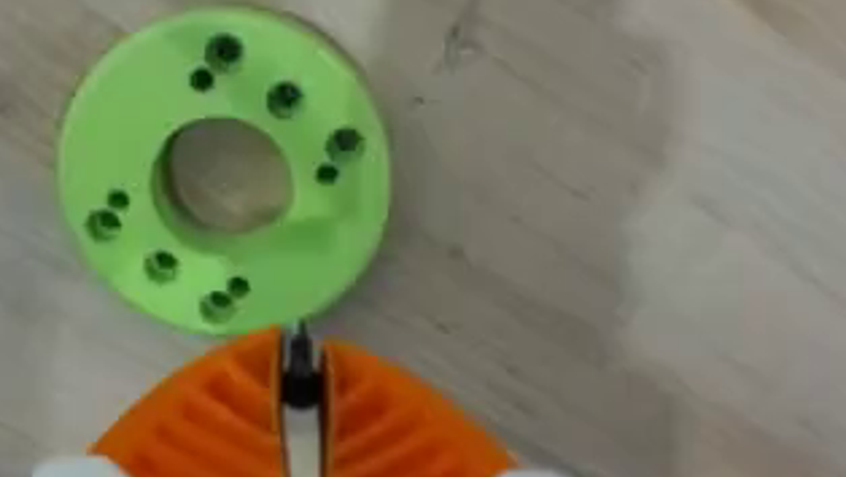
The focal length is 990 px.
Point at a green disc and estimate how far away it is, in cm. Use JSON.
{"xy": [224, 63], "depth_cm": 25.1}
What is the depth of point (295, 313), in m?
0.28
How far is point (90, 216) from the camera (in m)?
0.27
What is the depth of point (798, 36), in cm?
25.4
